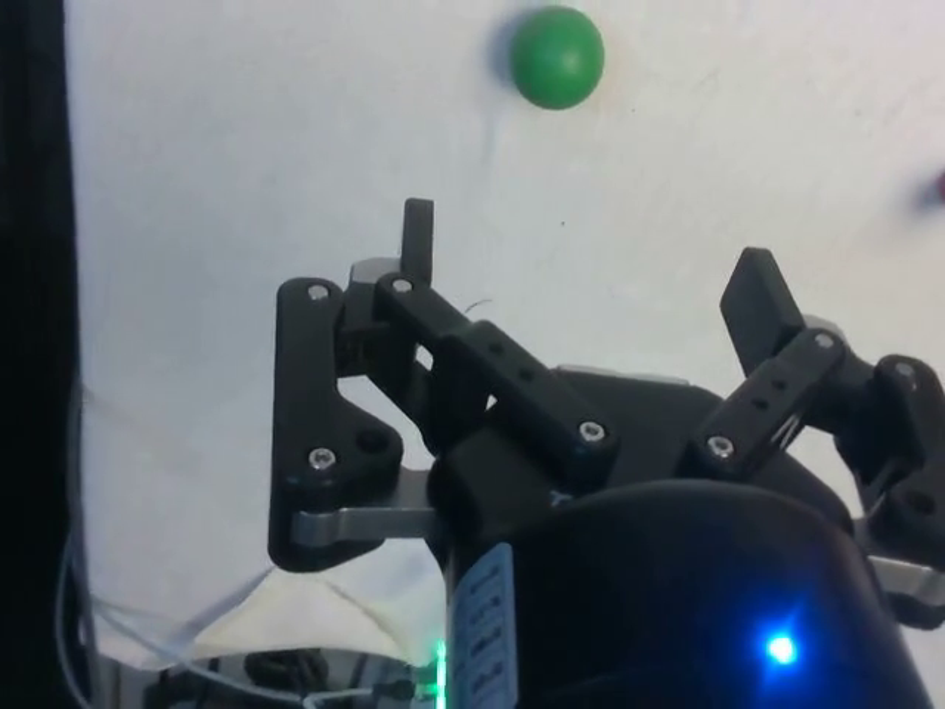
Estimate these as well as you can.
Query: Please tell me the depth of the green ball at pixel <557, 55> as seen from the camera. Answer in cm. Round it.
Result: 40 centimeters
